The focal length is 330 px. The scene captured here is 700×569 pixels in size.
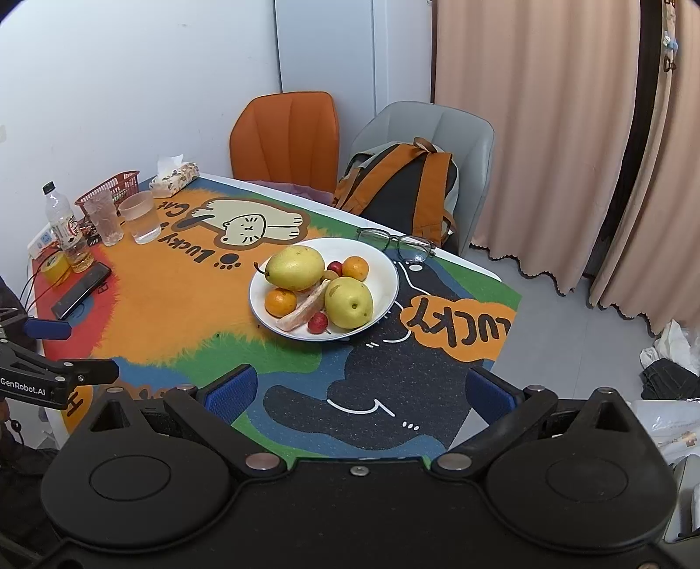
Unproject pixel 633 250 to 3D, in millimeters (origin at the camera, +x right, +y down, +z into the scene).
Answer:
(1271, -177, 1104)

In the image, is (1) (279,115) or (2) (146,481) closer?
(2) (146,481)

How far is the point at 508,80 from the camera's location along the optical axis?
111.4 centimetres

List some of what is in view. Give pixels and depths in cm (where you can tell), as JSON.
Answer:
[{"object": "white plate", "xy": [384, 271], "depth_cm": 46.4}, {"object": "red basket", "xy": [110, 188]}, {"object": "peeled pomelo wedge", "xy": [306, 308], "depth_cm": 40.3}, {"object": "bottle", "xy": [65, 227]}, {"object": "phone", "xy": [80, 290], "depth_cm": 48.7}]

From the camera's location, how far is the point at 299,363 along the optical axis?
0.39m

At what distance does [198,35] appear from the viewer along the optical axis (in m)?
0.82

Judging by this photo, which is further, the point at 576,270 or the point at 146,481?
the point at 576,270

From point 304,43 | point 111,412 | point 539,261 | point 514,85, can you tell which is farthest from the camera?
point 539,261

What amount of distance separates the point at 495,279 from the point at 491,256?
1.33m

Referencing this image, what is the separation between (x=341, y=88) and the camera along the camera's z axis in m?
1.10

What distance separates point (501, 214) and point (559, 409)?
5.460 ft

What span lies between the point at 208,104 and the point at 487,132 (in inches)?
39.73

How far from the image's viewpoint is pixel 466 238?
79.9 cm

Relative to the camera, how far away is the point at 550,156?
1.20m

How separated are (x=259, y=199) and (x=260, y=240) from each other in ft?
0.58

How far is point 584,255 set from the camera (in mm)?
1314

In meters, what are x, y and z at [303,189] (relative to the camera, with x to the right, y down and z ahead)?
(-0.230, -0.414, 1.303)

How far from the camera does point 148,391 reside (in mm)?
351
